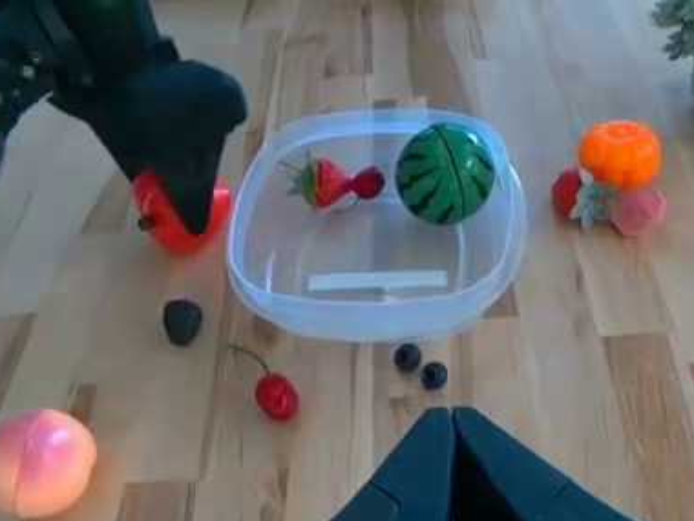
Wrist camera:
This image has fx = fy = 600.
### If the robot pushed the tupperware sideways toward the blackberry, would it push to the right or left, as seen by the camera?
left

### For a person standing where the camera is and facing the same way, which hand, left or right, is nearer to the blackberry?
left

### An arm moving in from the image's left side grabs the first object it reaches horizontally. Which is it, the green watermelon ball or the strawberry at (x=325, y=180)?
the strawberry

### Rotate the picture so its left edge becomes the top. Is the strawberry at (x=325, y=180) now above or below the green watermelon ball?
above

